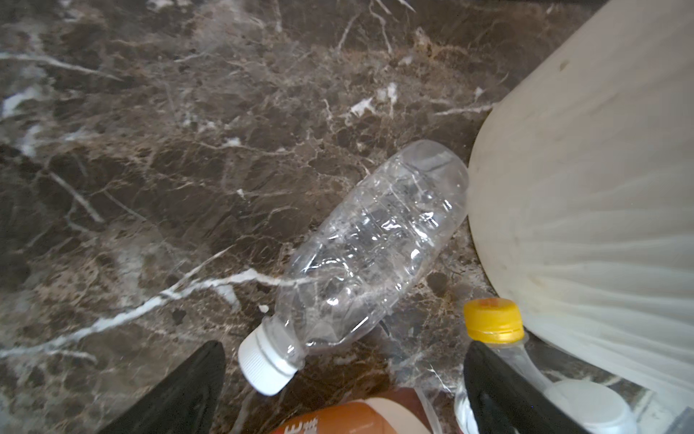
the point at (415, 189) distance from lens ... 13.5 cm
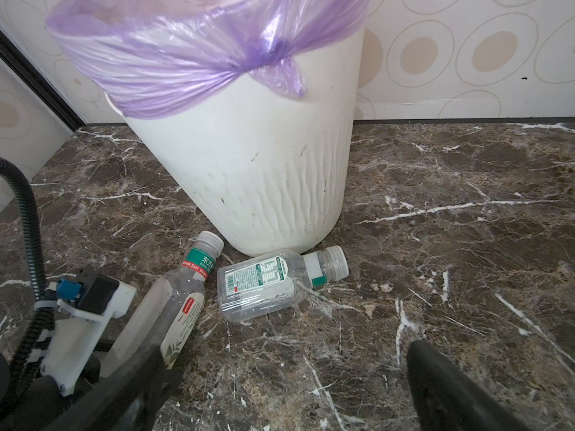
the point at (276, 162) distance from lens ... 21.3 cm
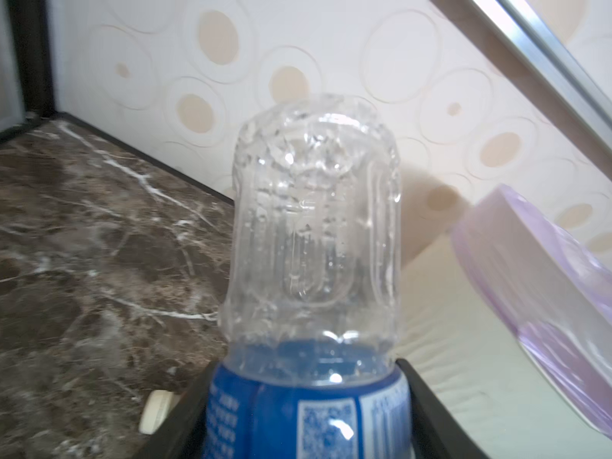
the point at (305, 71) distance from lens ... 37.1 cm
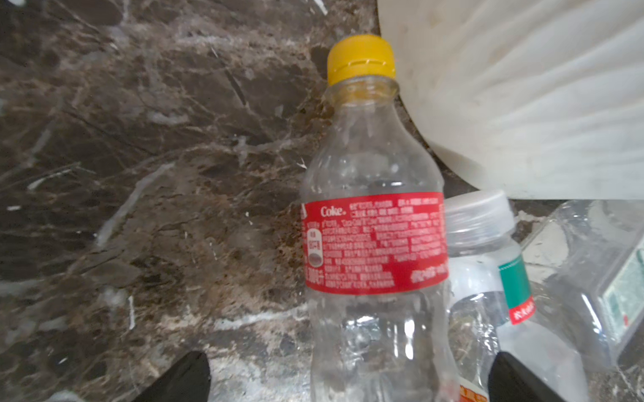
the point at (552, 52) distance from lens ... 8.7 cm
